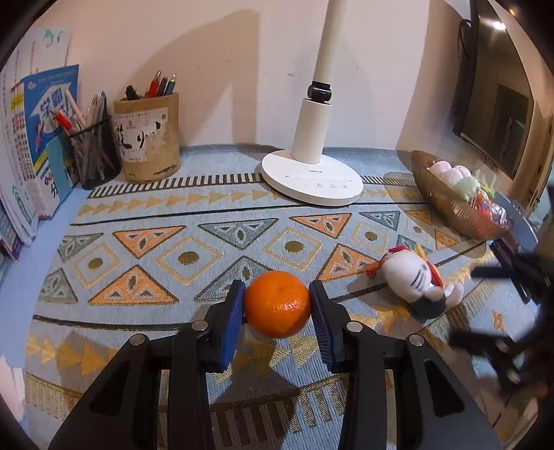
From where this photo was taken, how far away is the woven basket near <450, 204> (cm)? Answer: 23.7 centimeters
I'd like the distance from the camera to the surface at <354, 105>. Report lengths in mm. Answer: 341 millimeters
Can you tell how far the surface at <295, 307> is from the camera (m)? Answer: 0.101 meters
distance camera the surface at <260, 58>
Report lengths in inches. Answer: 10.0 inches
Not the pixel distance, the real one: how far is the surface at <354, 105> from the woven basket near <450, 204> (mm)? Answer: 254 millimeters
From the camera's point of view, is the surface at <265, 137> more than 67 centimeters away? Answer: no
